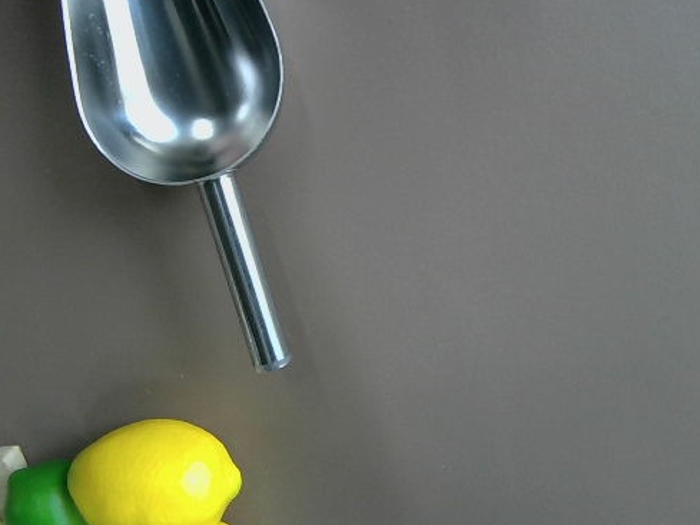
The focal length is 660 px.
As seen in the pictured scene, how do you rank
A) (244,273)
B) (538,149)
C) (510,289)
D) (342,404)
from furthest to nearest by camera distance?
(342,404)
(510,289)
(538,149)
(244,273)

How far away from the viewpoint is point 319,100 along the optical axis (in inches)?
13.17

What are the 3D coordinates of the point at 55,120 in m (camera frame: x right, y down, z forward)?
(-0.155, -0.075, 0.345)

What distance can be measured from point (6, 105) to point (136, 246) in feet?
0.326

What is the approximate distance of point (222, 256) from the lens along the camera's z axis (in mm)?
313

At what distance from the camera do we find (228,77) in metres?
0.312

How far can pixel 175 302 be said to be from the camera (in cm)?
37.3

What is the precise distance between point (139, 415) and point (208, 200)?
159mm

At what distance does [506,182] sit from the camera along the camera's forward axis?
0.342 meters

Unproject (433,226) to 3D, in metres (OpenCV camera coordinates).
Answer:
(0.044, -0.019, 0.351)

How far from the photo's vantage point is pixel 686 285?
35.4 cm

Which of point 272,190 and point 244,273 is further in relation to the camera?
point 272,190

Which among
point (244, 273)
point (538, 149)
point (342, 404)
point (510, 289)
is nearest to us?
point (244, 273)

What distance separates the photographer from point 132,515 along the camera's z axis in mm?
343

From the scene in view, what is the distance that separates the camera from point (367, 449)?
15.53 inches

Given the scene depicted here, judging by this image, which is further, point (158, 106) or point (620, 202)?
point (620, 202)

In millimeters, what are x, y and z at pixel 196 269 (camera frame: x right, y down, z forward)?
(-84, 4, 366)

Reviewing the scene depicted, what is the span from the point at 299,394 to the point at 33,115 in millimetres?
210

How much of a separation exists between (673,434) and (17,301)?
0.380m

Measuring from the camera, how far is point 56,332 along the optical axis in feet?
1.254

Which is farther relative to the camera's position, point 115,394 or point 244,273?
point 115,394

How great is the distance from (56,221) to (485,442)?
0.893 ft

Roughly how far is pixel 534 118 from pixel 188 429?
0.819ft
